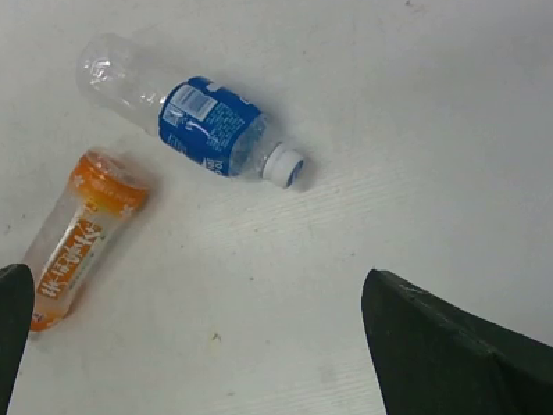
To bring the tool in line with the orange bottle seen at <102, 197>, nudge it left.
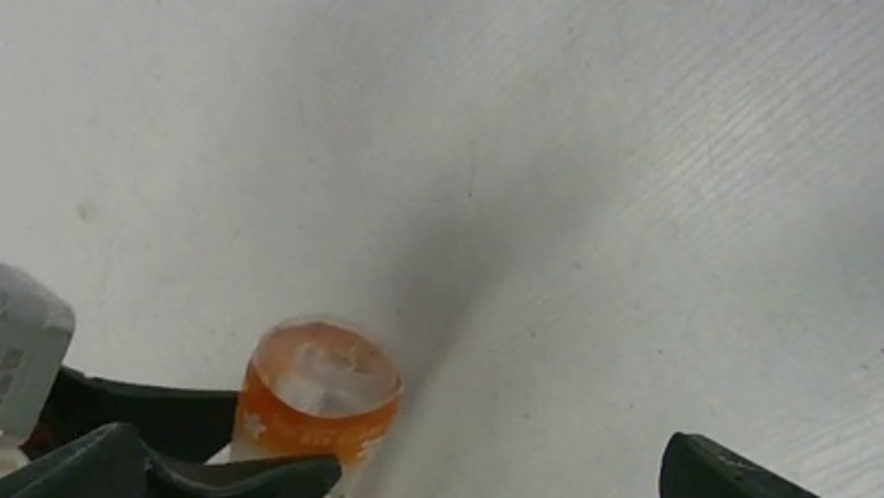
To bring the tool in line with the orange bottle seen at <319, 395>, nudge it left.
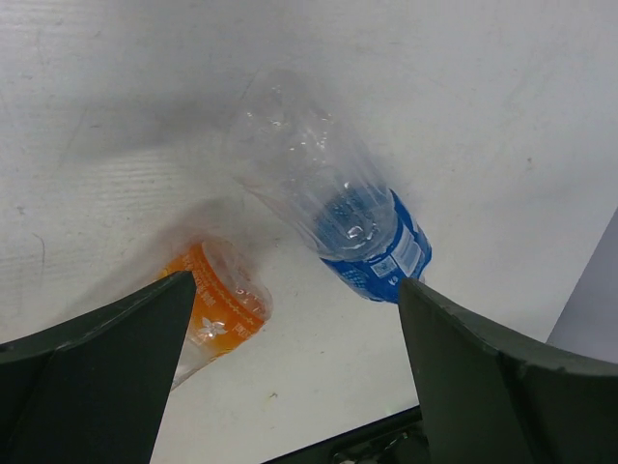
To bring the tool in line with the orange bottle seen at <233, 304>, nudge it left.
